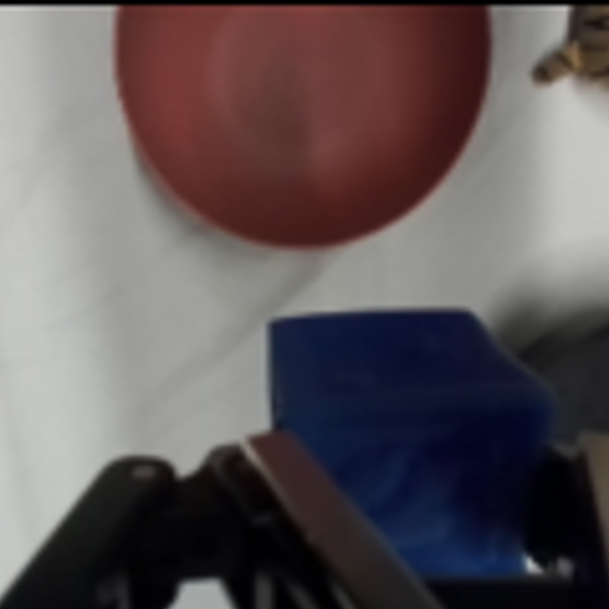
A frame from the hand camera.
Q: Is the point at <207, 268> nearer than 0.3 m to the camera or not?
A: no
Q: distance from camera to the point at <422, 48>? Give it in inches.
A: The depth is 13.4 in.
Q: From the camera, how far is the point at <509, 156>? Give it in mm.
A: Maybe 375 mm.
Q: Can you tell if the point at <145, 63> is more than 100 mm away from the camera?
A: yes
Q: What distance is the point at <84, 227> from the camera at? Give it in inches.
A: Somewhere near 13.9 in.
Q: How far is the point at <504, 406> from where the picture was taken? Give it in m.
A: The camera is 0.120 m from the point at <504, 406>.
